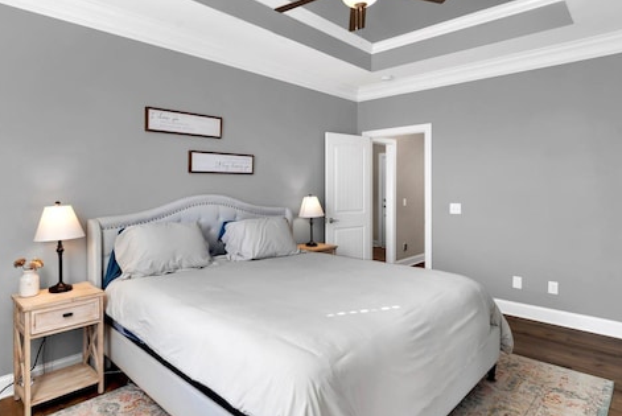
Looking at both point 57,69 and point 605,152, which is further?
point 605,152

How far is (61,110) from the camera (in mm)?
2565

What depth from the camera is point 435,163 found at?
185 inches

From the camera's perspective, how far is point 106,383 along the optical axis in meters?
2.60

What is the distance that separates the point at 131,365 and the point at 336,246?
8.44ft

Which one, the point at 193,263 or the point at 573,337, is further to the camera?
the point at 573,337

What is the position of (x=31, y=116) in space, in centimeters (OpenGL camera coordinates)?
(-185, 60, -242)

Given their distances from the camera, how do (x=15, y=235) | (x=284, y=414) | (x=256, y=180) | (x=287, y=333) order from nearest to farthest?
(x=284, y=414) < (x=287, y=333) < (x=15, y=235) < (x=256, y=180)

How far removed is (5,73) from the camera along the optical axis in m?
2.30

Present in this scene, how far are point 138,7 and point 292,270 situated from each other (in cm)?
225

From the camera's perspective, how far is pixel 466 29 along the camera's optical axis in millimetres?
3766

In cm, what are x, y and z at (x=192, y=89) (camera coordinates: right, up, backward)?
(-106, 106, -337)

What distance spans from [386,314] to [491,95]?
10.6 ft

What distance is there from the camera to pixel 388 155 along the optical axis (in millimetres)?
5636

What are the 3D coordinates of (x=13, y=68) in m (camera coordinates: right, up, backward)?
(-1.92, 0.90, -2.33)

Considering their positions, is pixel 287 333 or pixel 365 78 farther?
pixel 365 78

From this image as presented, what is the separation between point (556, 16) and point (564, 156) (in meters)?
1.28

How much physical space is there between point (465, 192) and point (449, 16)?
185 cm

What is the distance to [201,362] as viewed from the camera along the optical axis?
1767 millimetres

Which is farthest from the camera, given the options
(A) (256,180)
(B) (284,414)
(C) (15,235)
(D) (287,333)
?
(A) (256,180)

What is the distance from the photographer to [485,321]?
8.37 ft

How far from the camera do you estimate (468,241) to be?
451 cm

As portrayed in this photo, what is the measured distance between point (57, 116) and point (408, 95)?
3.80 meters
